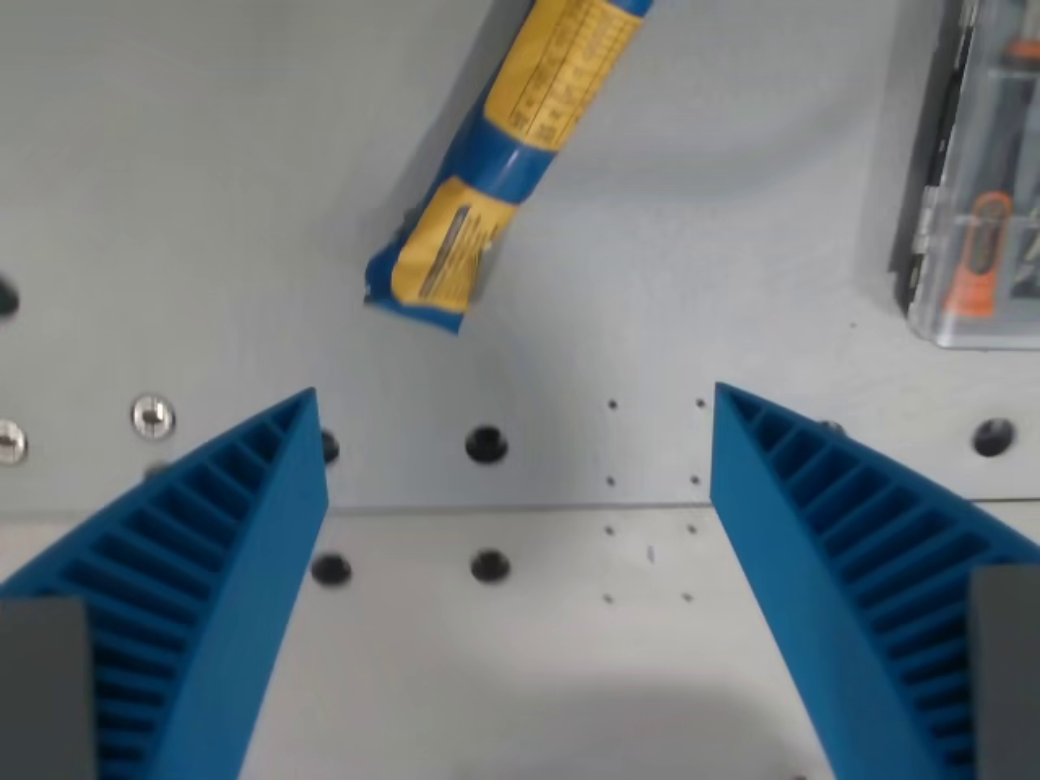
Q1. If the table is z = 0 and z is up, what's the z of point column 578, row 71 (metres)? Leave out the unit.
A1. 0.036

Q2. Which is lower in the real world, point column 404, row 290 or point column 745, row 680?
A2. point column 745, row 680

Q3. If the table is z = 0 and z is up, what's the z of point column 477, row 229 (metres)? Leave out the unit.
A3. 0.034

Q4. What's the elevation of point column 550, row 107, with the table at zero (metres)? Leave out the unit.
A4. 0.036

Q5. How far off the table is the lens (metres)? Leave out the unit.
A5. 0.363

